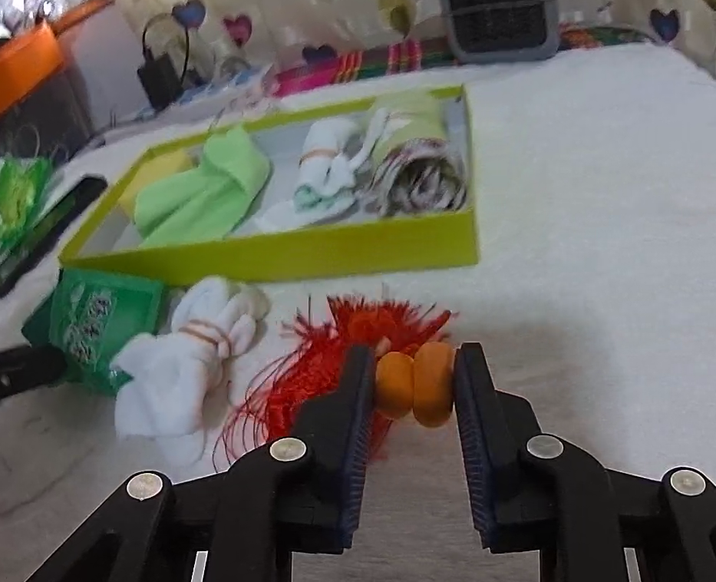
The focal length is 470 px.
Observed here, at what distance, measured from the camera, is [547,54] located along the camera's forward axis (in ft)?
1.304

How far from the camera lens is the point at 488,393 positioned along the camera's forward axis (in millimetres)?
97

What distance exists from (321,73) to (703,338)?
20.70 inches

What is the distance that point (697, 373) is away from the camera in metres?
0.147

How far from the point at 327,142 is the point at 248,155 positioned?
68 mm

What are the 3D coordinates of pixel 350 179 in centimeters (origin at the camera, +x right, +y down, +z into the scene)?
(-0.5, -6.1, 25.6)

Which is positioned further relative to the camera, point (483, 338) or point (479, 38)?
point (479, 38)

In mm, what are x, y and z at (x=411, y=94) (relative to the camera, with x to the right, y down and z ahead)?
(33, -127, 287)

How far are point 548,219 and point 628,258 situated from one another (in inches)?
2.00

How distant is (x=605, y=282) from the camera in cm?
19.3

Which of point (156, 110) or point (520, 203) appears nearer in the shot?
point (520, 203)

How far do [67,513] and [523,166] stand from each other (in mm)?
323

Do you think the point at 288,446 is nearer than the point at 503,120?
Yes

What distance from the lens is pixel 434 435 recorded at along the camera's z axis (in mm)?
169

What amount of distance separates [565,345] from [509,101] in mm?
241

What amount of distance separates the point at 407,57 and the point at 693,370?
1.612 ft

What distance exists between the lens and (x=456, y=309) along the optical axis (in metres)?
0.209

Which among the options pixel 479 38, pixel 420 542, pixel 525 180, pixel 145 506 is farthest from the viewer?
pixel 479 38

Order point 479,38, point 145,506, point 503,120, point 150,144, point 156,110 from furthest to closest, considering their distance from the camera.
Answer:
point 156,110, point 150,144, point 479,38, point 503,120, point 145,506

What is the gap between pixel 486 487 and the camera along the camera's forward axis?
7.5cm

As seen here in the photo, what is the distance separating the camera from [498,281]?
0.214 meters

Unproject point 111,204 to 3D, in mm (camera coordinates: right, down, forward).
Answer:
(-200, -63, 338)

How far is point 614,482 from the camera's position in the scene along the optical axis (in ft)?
0.235
